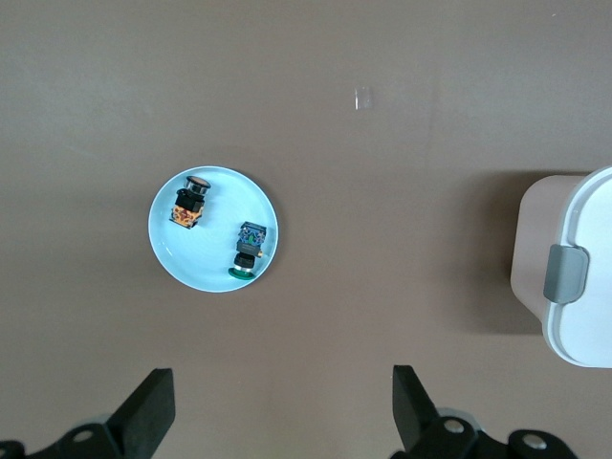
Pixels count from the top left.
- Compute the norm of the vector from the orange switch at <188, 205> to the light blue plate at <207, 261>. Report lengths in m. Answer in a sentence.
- From the orange switch at <188, 205> to the light blue plate at <207, 261> it is 0.095 metres.
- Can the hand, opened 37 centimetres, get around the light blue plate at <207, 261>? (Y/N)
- Y
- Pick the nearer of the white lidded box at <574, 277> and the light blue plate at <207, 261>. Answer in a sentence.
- When the white lidded box at <574, 277> and the light blue plate at <207, 261> are compared by distance to the camera, the closer is the white lidded box.
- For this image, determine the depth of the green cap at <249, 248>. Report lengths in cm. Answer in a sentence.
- Relative to the camera, the green cap at <249, 248> sits at a depth of 51.8 centimetres.
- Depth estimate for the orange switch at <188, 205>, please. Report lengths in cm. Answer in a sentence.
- Seen from the camera, the orange switch at <188, 205> lies at a depth of 50.8 centimetres.
